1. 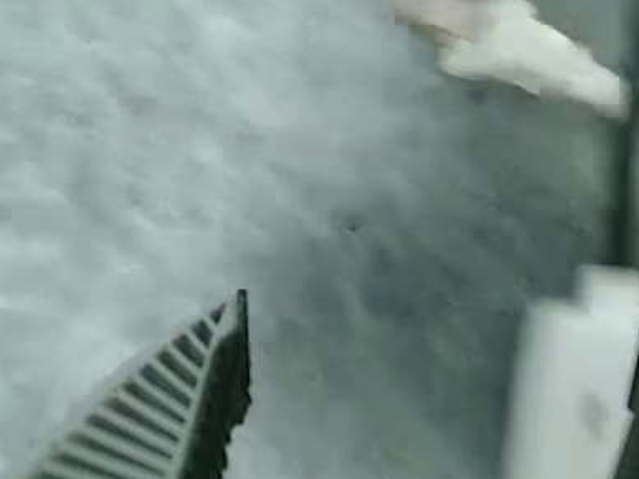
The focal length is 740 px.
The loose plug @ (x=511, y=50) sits fourteen centimetres from the camera.
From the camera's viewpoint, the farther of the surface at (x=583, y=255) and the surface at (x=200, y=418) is the surface at (x=583, y=255).
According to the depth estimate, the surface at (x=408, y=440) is fifteen centimetres from the camera.
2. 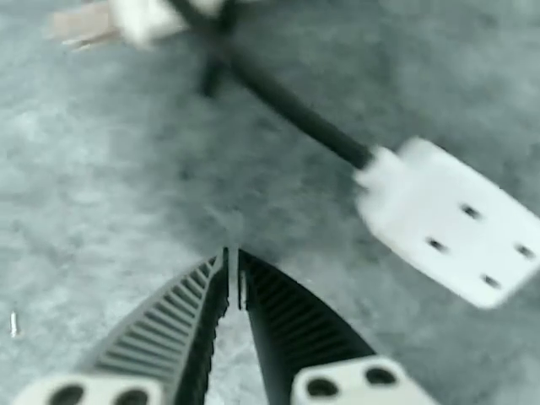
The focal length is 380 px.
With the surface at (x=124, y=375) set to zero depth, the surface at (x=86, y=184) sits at five centimetres.
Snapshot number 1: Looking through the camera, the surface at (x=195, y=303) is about fifteen centimetres away.
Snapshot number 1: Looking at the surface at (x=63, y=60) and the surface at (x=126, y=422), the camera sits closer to the surface at (x=126, y=422).
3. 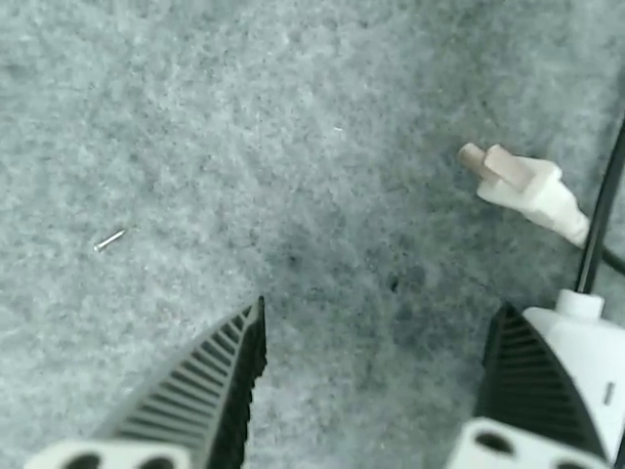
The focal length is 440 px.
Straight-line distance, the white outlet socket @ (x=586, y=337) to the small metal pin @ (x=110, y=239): fourteen centimetres.
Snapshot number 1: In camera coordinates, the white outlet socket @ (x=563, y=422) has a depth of fourteen centimetres.
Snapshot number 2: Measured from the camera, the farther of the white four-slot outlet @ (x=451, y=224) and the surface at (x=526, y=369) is the surface at (x=526, y=369).
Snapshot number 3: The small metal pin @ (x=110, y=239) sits thirteen centimetres from the camera.
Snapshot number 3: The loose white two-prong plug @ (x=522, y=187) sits twelve centimetres from the camera.
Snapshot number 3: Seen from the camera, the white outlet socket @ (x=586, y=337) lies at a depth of twelve centimetres.
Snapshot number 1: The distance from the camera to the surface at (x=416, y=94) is sixteen centimetres.
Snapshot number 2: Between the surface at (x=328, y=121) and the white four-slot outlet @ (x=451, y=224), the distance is four centimetres.
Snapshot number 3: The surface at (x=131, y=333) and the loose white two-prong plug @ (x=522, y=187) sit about twelve centimetres from each other.
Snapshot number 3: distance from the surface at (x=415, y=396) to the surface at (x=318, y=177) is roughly eight centimetres
